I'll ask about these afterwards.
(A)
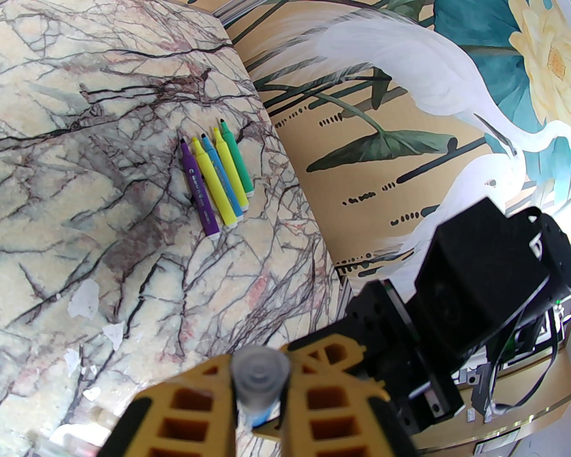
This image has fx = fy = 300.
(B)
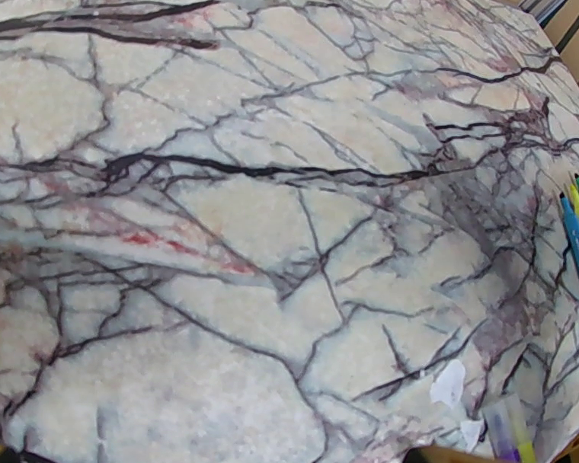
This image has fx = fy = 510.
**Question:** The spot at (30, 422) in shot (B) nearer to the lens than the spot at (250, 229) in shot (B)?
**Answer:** Yes.

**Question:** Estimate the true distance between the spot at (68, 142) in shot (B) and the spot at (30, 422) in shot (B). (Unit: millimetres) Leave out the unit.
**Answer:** 135

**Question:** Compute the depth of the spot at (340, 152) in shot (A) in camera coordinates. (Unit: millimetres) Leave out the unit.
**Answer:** 640

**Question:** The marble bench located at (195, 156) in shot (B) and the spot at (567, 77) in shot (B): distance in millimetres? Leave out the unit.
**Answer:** 607

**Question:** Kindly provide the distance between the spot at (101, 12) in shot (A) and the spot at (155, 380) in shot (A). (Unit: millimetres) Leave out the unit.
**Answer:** 421

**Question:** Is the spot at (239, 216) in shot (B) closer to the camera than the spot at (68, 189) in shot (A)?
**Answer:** No.

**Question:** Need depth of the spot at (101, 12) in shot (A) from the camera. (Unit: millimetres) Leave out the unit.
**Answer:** 263

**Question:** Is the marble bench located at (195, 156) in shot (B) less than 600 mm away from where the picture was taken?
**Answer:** Yes.

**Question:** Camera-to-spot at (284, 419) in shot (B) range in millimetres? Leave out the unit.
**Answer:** 230

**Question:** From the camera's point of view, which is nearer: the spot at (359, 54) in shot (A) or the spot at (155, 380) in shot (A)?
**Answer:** spot at (155, 380) in shot (A)

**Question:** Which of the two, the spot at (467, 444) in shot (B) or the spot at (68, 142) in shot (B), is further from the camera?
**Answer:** spot at (467, 444) in shot (B)

